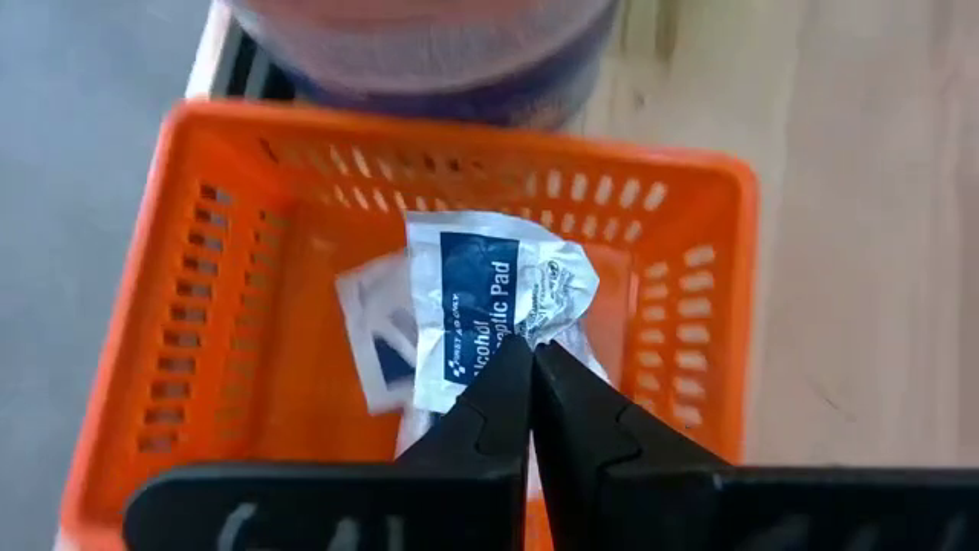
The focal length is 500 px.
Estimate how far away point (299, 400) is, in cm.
16.4
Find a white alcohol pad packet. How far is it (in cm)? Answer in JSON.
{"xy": [505, 280], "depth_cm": 10.5}
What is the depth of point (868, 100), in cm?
17.6
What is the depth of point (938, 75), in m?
0.18
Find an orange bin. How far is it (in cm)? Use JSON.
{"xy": [283, 189], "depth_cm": 16.1}
